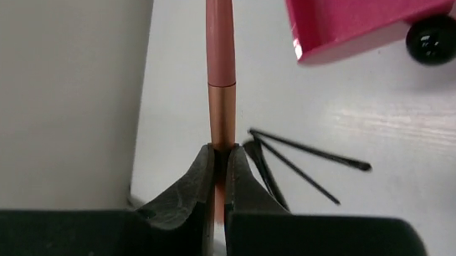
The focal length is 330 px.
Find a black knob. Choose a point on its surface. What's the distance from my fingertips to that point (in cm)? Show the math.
Where the fingertips would meet: at (223, 154), depth ≈ 14.9 cm
Black knob: at (436, 38), depth ≈ 18.5 cm
Ahead = object depth − fingertip depth = 18.5 − 14.9 = 3.6 cm
Right of the fingertips ≈ 11.9 cm
Down from the fingertips ≈ -6.1 cm
Total distance = √(ahead² + right² + down²) = √(3.6² + 11.9² + (-6.1)²) = 13.8 cm
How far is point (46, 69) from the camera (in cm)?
63.4
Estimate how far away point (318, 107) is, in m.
0.40
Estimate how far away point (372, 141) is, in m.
0.35
